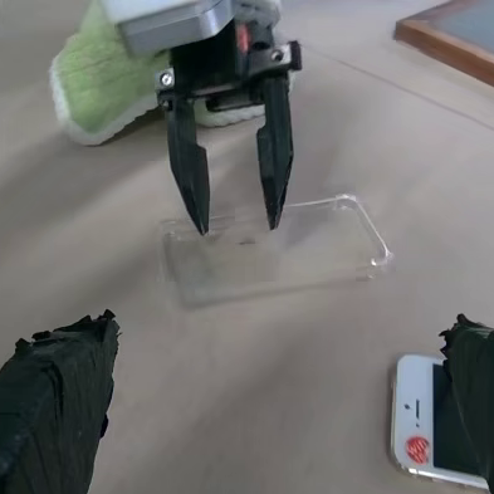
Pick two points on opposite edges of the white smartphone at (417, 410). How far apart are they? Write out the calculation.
Real span ≈ 5.3 cm
Opposite edges: (399, 361), (443, 480)
Span in pixels = √((443 - 399)² + (480 - 361)²) = 127 px
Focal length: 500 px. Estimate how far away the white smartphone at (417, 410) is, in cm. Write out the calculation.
Distance from the camera = focal length × real span / span in pixels = 500 × 5.3 / 127 = 20.9 cm
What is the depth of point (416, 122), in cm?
34.8
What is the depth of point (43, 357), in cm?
7.6
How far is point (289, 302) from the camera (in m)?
0.255
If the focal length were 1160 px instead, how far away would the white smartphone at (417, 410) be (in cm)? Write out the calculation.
Distance from the camera = focal length × real span / span in pixels = 1160 × 5.3 / 127 = 48.4 cm
